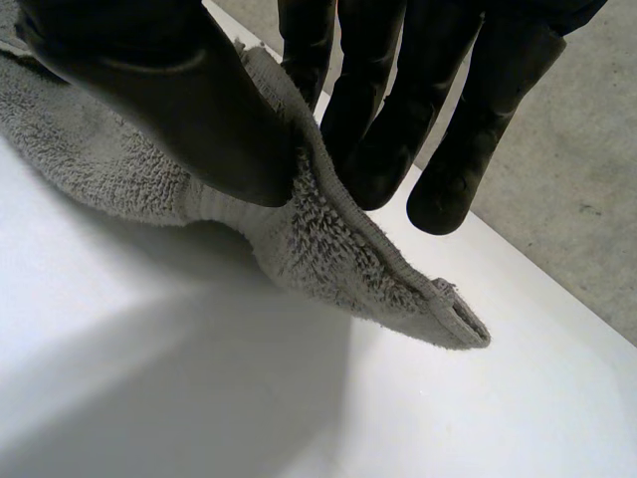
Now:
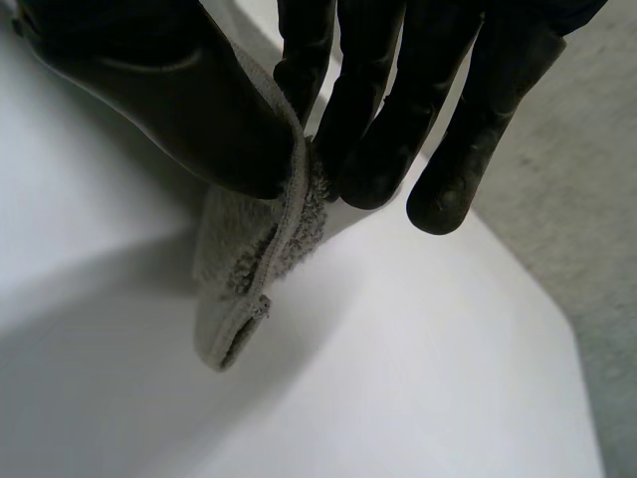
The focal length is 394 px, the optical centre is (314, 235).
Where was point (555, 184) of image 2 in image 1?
[624, 227]
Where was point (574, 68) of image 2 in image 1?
[624, 108]
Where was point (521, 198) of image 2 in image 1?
[586, 245]
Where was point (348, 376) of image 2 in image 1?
out of view
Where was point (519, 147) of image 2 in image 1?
[575, 193]
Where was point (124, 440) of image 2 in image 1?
out of view
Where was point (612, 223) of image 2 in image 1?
out of view
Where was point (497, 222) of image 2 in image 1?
[563, 272]
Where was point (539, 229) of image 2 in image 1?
[614, 276]
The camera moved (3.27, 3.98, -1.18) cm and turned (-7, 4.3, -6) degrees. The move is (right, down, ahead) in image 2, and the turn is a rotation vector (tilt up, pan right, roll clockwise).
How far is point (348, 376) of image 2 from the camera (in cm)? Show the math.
In image 1: out of view, so can't triangulate
Depth ~ 20.5 cm
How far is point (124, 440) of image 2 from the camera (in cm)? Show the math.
In image 1: out of view, so can't triangulate
Depth ~ 12.3 cm
